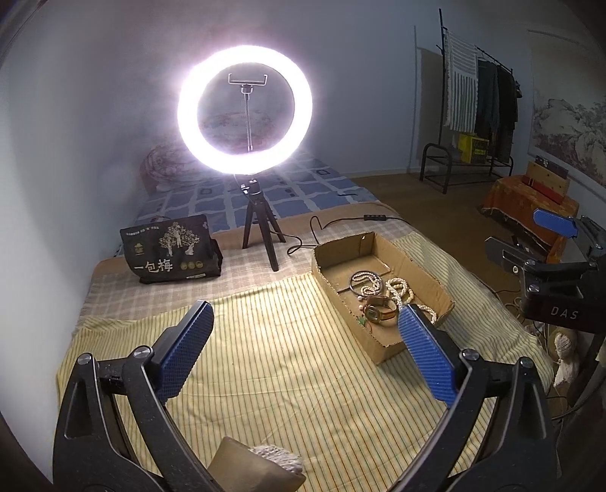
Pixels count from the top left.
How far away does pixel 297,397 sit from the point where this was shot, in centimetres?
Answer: Close to 28.1 cm.
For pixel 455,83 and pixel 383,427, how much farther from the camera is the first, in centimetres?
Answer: Depth difference is 109.9 cm.
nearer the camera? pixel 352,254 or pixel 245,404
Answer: The closer one is pixel 245,404.
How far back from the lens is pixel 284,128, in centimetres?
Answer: Estimated at 42.4 cm.
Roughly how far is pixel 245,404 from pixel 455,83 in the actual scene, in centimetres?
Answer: 233.0 cm or so.
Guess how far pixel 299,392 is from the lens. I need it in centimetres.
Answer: 28.9 cm.
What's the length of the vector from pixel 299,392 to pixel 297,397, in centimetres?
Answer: They're about 1.0 cm apart.
